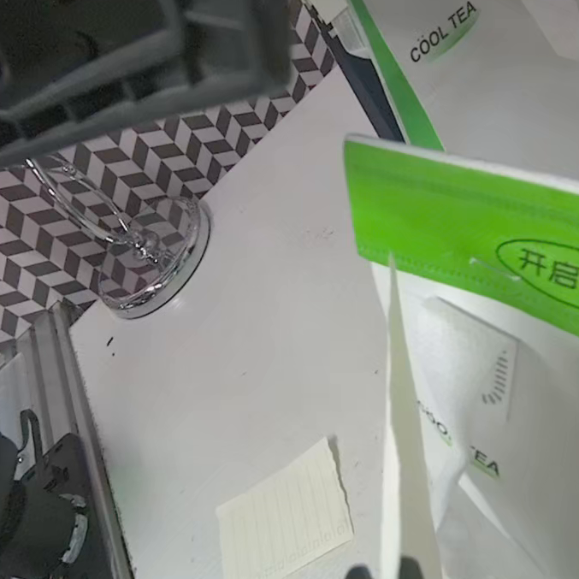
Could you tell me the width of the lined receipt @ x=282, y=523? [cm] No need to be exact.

6 cm

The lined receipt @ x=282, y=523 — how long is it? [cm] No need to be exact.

It's about 10 cm long.

